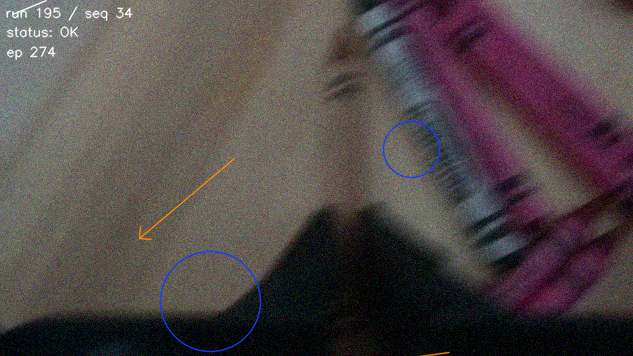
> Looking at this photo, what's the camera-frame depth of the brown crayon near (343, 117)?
about 11.2 centimeters
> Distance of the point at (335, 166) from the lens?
about 11.0 centimeters
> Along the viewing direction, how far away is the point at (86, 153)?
about 11.1 centimeters
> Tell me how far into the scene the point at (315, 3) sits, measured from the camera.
about 12.3 centimeters
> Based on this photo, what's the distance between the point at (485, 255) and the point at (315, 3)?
about 8.5 centimeters
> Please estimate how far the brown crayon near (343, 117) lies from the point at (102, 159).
about 6.5 centimeters
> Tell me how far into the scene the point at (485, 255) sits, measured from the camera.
about 10.7 centimeters
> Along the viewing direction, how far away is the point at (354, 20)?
about 12.2 centimeters
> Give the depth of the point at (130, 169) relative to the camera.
about 11.1 centimeters
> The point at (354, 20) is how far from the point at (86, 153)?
about 8.4 centimeters
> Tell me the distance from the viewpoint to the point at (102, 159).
about 11.1 centimeters
